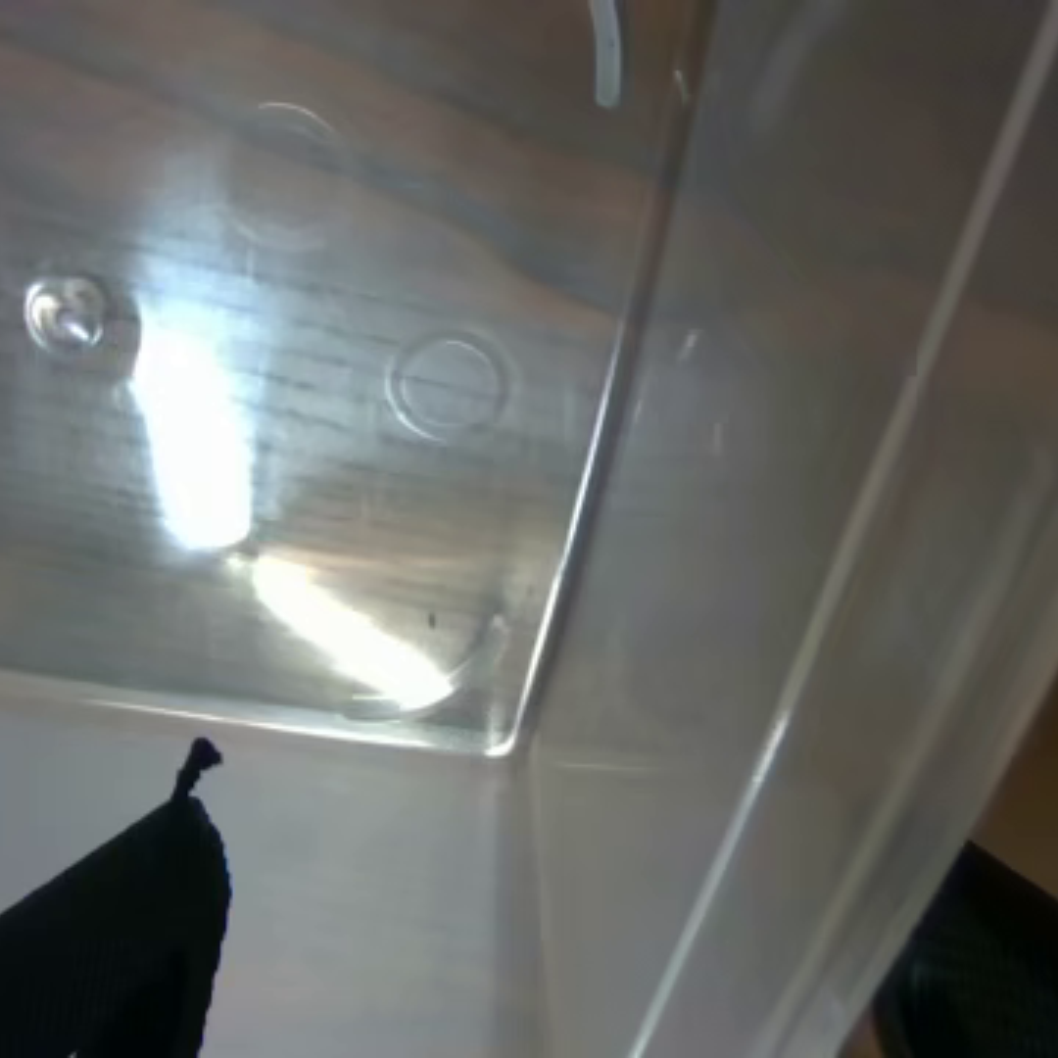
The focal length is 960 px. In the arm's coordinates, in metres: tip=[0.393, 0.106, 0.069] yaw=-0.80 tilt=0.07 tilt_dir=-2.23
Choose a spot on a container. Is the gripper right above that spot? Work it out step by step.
Container: at (471, 398)
Where the gripper would land: (530, 502)
Gap right in the image ≈ -0.010 m
Gap up in the image ≈ 0.020 m
Image right, in the arm's axes = (cos(yaw), sin(yaw)) = (cos(-0.80), sin(-0.80)) = (0.697, -0.717)
Image up, in the arm's axes = (-sin(yaw), cos(yaw)) = (0.717, 0.697)
Move = gap right · image right + gap up · image up = -0.010 · (0.697, -0.717) + 0.020 · (0.717, 0.697) = (0.007, 0.021) m
New position = tip + move = (0.393, 0.106) + (0.007, 0.021) = (0.400, 0.127) m
Length of the move = √(0.007² + 0.021²) = 0.022 m
Lined up (within 0.02 m)? 0.022 ≥ 0.02, so no
